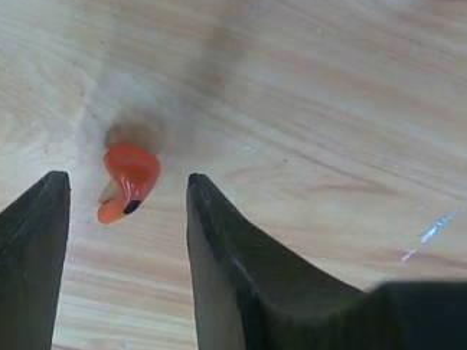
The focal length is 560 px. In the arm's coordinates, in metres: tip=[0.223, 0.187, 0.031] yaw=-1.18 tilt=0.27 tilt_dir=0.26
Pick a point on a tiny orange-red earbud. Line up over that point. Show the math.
Tiny orange-red earbud: pixel (134, 169)
Where the gripper would land: (127, 158)
Gap right in the image ≈ 0.002 m
Gap up in the image ≈ -0.003 m
Image right, in the arm's axes = (cos(yaw), sin(yaw)) = (cos(-1.18), sin(-1.18)) = (0.381, -0.925)
Image up, in the arm's axes = (-sin(yaw), cos(yaw)) = (0.925, 0.381)
Move = gap right · image right + gap up · image up = 0.002 · (0.381, -0.925) + (-0.003) · (0.925, 0.381) = (-0.002, -0.003) m
New position = tip + move = (0.223, 0.187) + (-0.002, -0.003) = (0.221, 0.184) m
Distance to move = √((-0.002)² + (-0.003)²) = 0.004 m
Already lined up (within 0.02 m)? 0.004 < 0.02, so yes
